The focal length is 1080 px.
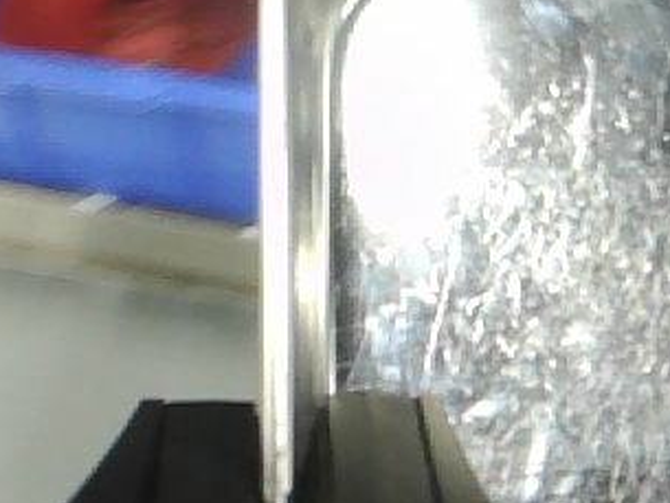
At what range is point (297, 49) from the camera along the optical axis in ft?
0.469

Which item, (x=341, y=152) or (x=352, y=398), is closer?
(x=352, y=398)

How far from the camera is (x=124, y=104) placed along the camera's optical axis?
844 mm

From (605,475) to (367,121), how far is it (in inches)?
2.29

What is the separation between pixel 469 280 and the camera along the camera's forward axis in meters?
0.152

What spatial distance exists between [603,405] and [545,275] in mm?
19

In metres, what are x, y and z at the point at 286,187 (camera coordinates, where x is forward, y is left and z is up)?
(0.139, 0.006, 0.008)

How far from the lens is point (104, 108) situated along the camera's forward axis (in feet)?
2.808

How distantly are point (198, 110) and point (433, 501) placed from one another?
2.468 feet

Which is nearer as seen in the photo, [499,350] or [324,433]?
[324,433]

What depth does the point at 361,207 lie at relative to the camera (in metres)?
0.154

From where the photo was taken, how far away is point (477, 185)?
15.4 cm

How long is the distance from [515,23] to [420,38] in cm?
1.4

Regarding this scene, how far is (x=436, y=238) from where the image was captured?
0.501 feet

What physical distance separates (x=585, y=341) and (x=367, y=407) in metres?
0.053

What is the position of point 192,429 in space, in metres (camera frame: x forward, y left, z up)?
(0.106, 0.014, -0.017)

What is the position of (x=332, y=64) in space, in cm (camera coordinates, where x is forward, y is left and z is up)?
(15.5, 0.0, 2.7)

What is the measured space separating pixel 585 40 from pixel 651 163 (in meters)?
0.020

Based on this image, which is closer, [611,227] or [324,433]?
[324,433]

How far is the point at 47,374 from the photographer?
3.434ft

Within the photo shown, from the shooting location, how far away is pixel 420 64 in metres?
0.157
